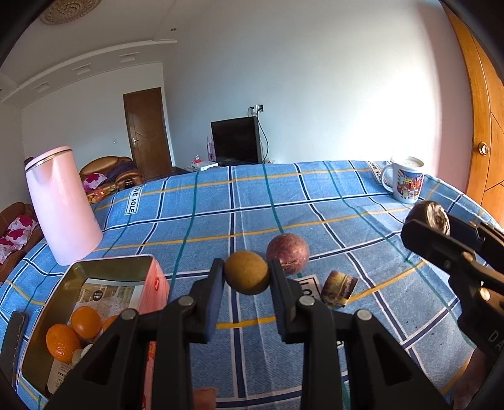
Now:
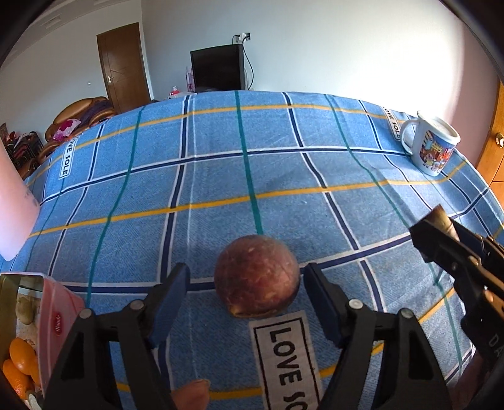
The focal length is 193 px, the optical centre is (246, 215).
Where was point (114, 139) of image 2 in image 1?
[177, 193]
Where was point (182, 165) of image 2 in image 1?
[232, 213]
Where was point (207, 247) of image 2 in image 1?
[257, 251]
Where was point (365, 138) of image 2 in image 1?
[353, 188]
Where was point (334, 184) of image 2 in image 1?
[330, 218]
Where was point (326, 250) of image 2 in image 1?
[325, 249]
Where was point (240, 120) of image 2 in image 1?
[267, 184]
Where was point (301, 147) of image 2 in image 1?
[308, 200]
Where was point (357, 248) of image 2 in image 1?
[344, 247]
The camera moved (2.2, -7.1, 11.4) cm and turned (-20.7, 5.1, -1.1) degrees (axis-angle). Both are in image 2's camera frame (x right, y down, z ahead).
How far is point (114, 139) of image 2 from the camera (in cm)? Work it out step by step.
In image 1: (177, 193)
Lens distortion: too large to triangulate
Depth: about 22.8 cm
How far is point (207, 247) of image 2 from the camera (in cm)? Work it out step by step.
In image 1: (257, 251)
Lens distortion: small
Without the rotation = (257, 251) rotated by (20.7, -5.1, 1.1) degrees = (240, 180)
Shift in y = 180 - 247 = -67 px
Pixels from centre = 180 - 215 = -35 px
Depth = (focal length * move down - pixels from centre * move ahead) / shift = (193 * (-7.1) - (-35) * 11.4) / (-67) = (-1370.3 - (-399)) / (-67) = -971.3 / (-67) = 14.5 cm
